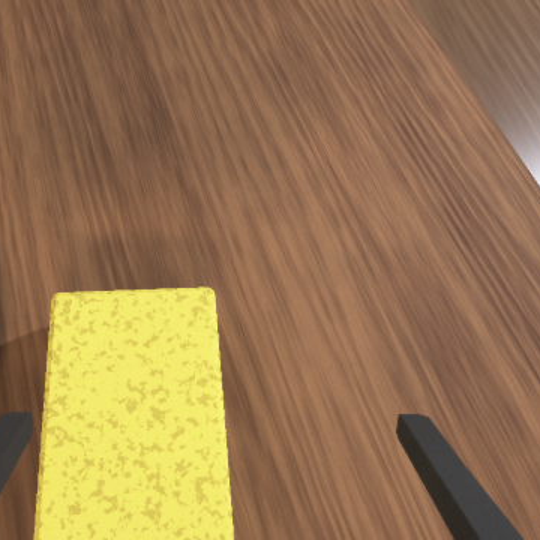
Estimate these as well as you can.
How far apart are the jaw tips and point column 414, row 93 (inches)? 8.5 in
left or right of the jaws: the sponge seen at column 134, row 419 left
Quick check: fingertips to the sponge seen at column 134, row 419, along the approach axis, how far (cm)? 3.0 cm
